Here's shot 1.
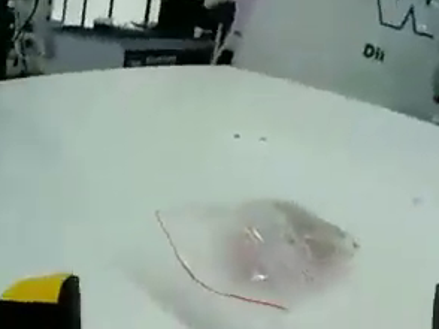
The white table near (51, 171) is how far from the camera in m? 0.26 metres from the camera.
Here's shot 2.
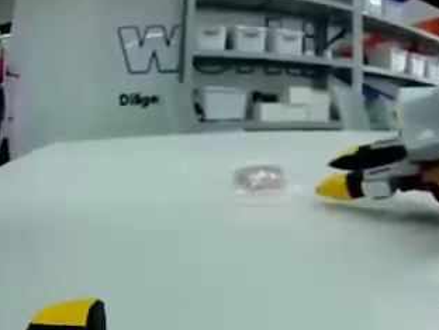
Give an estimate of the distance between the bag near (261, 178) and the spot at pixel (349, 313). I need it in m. It comes to 0.27 metres.
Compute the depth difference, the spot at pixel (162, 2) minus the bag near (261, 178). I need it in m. The spot at pixel (162, 2) is 2.20 metres farther back.
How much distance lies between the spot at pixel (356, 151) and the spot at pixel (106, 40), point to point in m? Around 2.77 metres.
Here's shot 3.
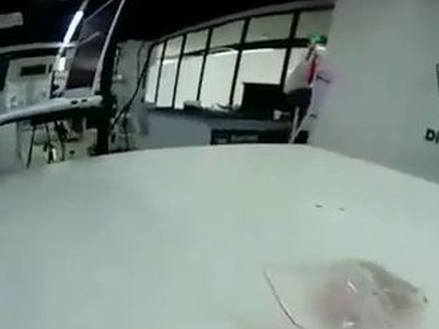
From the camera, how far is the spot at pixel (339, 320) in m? 0.16 metres, roughly.
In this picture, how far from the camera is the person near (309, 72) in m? About 2.50 metres.
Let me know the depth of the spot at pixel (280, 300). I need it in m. Depth: 0.19 metres.
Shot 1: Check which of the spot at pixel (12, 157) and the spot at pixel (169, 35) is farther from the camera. The spot at pixel (169, 35) sits farther back.
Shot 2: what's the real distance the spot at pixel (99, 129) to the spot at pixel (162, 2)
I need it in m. I get 1.36 metres.
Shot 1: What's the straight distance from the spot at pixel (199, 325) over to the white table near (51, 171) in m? Close to 0.20 metres.
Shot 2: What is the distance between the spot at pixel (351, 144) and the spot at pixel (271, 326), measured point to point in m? About 0.81 metres, straight-line.
